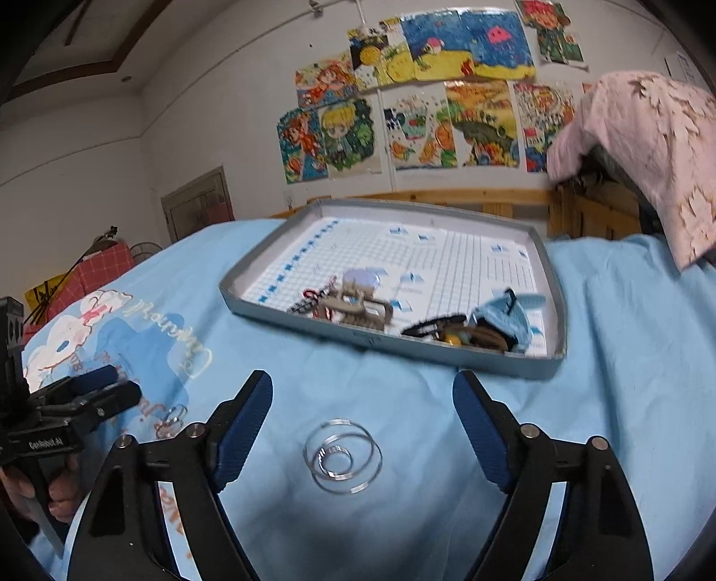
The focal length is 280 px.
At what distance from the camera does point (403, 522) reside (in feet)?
0.34

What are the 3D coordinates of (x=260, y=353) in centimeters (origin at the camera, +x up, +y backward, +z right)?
(-4.9, -24.7, -9.5)

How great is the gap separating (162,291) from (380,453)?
0.34m

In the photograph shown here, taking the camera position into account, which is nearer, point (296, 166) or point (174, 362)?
point (174, 362)

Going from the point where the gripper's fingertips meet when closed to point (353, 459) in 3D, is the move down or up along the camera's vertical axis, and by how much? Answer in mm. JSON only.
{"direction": "down", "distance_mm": 58}

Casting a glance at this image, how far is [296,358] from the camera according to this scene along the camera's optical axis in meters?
0.24

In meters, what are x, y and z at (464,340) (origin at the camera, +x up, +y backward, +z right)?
(-0.030, -0.197, 0.078)

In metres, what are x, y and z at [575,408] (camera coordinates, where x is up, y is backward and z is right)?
(-0.071, -0.130, 0.142)

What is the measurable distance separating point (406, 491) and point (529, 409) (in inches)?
3.70

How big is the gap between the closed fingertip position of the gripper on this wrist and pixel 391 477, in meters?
0.06

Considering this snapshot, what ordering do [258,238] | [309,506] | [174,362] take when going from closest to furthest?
[309,506] → [174,362] → [258,238]

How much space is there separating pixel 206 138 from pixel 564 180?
1847 millimetres

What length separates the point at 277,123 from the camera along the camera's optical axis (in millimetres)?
1102

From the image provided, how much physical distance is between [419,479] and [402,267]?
0.763 feet

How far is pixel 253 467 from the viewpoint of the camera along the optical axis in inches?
5.45

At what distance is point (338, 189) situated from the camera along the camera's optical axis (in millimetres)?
1163

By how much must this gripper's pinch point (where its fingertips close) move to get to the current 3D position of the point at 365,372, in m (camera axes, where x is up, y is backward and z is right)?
(-0.020, -0.086, 0.003)

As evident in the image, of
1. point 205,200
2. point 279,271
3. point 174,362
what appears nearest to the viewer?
point 174,362

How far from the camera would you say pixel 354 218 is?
1.395 ft

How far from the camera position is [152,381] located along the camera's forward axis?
0.21 m

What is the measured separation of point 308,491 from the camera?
0.12 m

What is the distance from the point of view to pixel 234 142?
4.063ft

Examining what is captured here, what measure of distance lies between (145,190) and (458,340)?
107.12 inches

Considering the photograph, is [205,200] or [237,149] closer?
[237,149]

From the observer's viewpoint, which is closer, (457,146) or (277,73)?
(457,146)

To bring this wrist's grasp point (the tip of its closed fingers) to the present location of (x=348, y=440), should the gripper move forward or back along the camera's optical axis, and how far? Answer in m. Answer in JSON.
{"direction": "forward", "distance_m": 0.029}

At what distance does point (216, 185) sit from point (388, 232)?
153.3 cm
